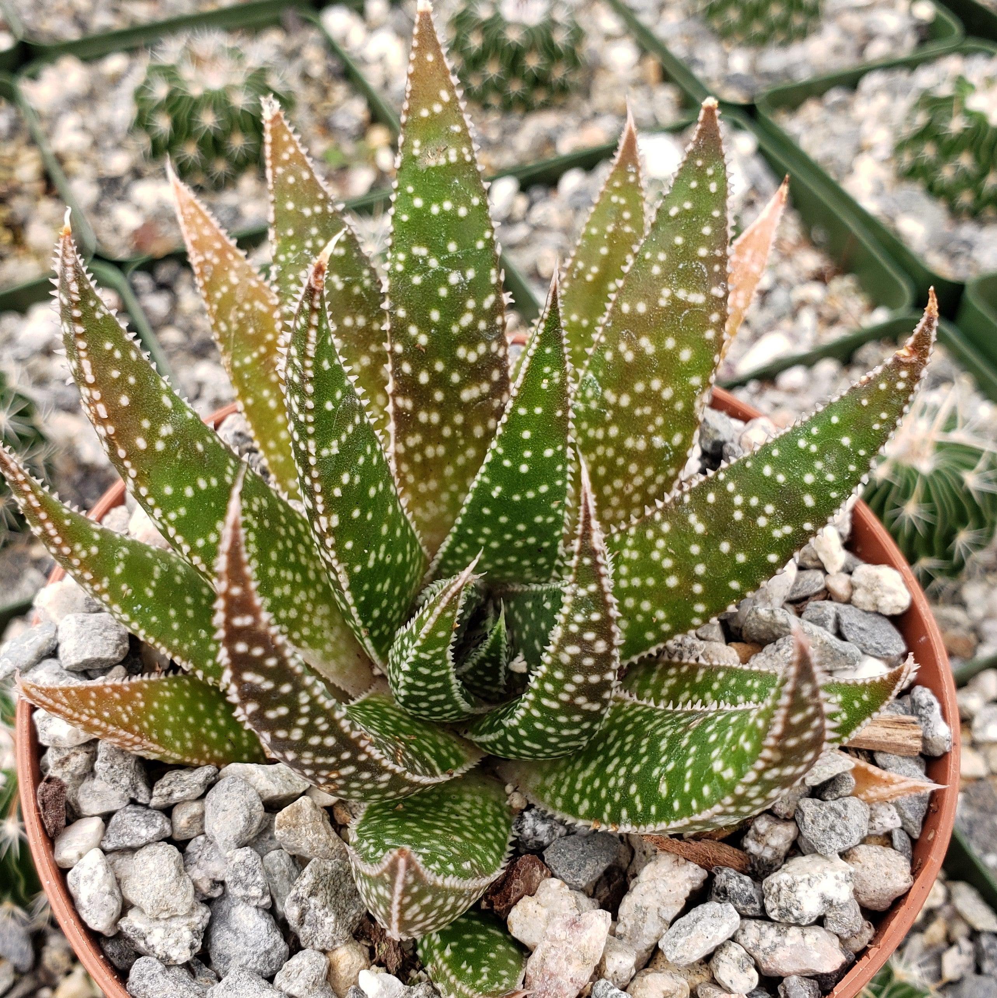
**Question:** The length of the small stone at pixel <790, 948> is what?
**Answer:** 1.3 centimeters

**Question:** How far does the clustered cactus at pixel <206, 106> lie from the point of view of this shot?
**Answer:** 30.2 centimeters

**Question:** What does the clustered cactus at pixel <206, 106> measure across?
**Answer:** 3.0 centimeters

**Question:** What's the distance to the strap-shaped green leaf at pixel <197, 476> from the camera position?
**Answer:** 17.6 centimeters

